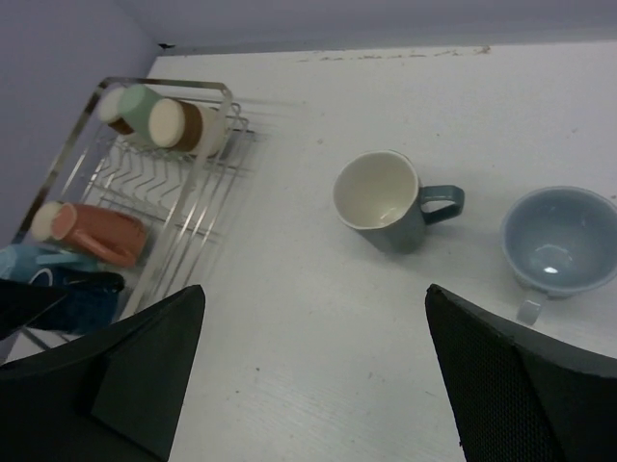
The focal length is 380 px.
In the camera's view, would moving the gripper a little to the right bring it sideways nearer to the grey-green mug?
Yes
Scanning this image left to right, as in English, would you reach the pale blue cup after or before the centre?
After
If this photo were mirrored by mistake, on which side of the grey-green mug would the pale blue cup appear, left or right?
Left
